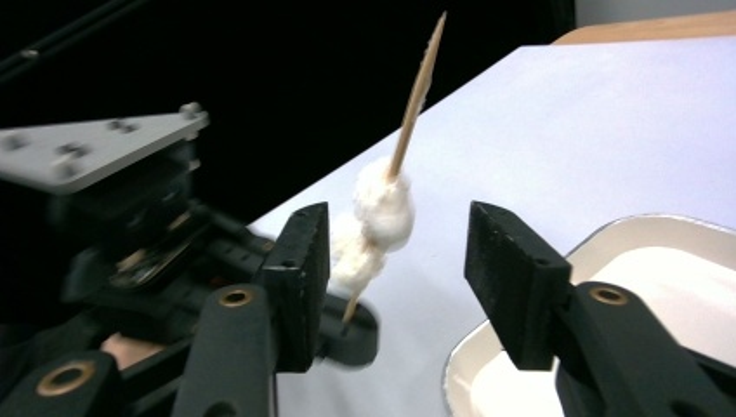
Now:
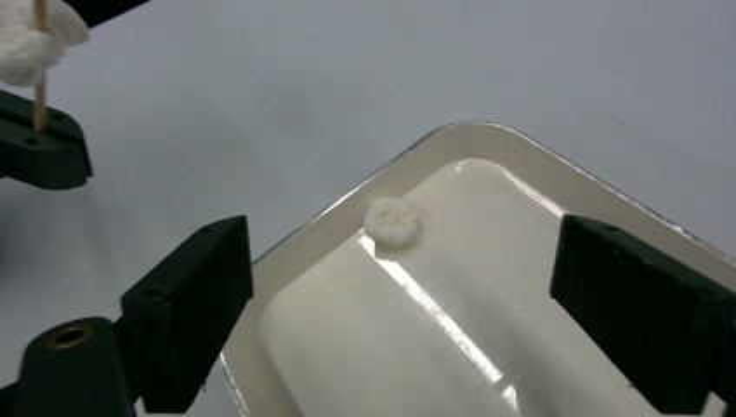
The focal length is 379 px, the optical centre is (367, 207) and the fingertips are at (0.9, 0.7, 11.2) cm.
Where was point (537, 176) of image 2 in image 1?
[725, 254]
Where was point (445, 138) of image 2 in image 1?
[617, 230]
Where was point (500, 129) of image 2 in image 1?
[670, 219]
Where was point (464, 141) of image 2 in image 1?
[636, 233]
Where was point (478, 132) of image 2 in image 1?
[648, 224]
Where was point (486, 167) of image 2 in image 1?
[666, 252]
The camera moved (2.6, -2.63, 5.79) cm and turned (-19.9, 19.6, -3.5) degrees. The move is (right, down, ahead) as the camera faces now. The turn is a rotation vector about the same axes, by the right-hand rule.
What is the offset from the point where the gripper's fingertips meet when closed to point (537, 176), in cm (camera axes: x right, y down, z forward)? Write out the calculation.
In image 1: (725, 254)
Lens distortion: small
Without the rotation = (725, 254) rotated by (19.9, -19.6, 3.5) degrees = (536, 138)
Shift in y = 138 - 176 = -38 px
Pixels from centre = 138 - 207 = -69 px
Depth = (focal length * move down - pixels from centre * move ahead) / shift = (379 * (-2.63) - (-69) * 5.79) / (-38) = (-996.77 - (-399.51)) / (-38) = -597.26 / (-38) = 15.7 cm
Right of the camera = (x - centre x) * depth / focal length = (537 - 367) * 15.7 / 379 = 7.0 cm
Down from the camera = (y - centre y) * depth / focal length = (176 - 207) * 15.7 / 379 = -1.3 cm
Offset = (right, down, depth) - fingertips = (7.0, -1.3, 15.7) - (0.9, 0.7, 11.2) = (6.1, -2.0, 4.5) cm
Between the fingers? no
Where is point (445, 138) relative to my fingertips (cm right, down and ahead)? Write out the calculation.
In image 1: (617, 230)
Lens distortion: small
Without the rotation = (617, 230) rotated by (19.9, -19.6, 3.5) degrees = (466, 111)
Shift in y = 111 - 138 = -27 px
Pixels from centre = 111 - 207 = -96 px
Depth = (focal length * move down - pixels from centre * move ahead) / shift = (379 * (-2.63) - (-96) * 5.79) / (-27) = (-996.77 - (-555.84)) / (-27) = -440.93 / (-27) = 16.3 cm
Right of the camera = (x - centre x) * depth / focal length = (445 - 367) * 16.3 / 379 = 3.4 cm
Down from the camera = (y - centre y) * depth / focal length = (138 - 207) * 16.3 / 379 = -3.0 cm
Offset = (right, down, depth) - fingertips = (3.4, -3.0, 16.3) - (0.9, 0.7, 11.2) = (2.5, -3.7, 5.1) cm
Between the fingers? no
